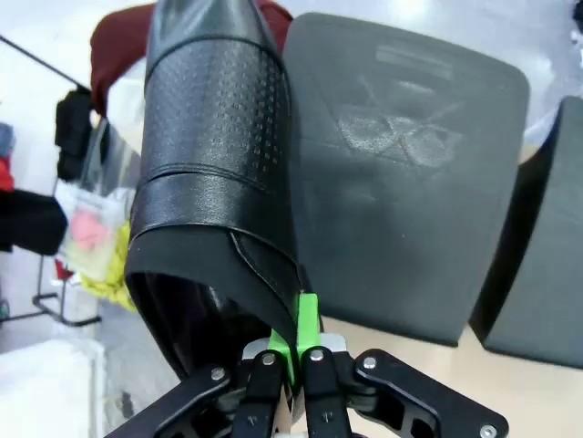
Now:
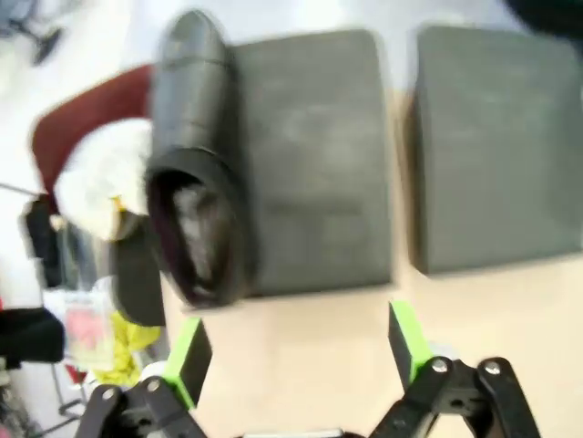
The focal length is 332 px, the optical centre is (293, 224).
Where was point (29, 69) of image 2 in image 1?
out of view
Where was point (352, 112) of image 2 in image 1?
[489, 162]
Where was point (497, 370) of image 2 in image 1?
on the gripper
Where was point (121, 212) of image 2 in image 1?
hidden
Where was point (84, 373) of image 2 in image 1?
[71, 273]
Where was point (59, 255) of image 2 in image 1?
[87, 151]
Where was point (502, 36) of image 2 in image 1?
out of view
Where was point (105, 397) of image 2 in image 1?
on the gripper
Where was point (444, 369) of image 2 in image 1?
on the gripper
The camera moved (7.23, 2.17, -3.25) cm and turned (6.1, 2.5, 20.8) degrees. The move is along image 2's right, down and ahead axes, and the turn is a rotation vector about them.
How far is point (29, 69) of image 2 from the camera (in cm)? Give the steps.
In image 1: out of view, so can't triangulate
Depth ≈ 160.7 cm
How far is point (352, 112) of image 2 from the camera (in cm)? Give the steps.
In image 1: (489, 162)
Lens distortion: too large to triangulate
Depth ≈ 27.5 cm
